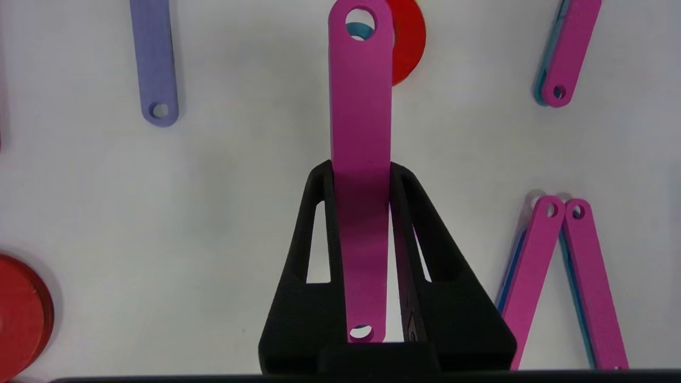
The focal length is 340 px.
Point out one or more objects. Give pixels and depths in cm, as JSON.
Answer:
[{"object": "purple bar", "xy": [154, 64], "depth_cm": 18.7}]

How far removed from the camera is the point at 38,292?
0.180 metres

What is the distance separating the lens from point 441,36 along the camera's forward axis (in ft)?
0.726

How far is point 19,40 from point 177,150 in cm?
10.0

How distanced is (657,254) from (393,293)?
198 mm

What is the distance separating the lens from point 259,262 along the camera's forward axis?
7.99 inches

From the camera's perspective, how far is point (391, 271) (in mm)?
214

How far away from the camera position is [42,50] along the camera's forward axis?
0.612 feet

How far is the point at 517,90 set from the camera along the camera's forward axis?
229 millimetres

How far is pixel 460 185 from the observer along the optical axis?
22.2 centimetres

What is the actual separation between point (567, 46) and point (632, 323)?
198 mm

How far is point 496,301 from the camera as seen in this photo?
0.740ft

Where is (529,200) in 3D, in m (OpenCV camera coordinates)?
(0.129, 0.008, 0.229)

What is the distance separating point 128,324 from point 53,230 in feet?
0.217

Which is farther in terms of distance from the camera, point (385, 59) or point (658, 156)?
point (658, 156)

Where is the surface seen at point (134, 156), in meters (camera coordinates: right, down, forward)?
(-0.115, -0.019, 0.193)

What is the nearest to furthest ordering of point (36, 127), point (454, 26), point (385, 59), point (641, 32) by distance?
point (385, 59) → point (36, 127) → point (454, 26) → point (641, 32)
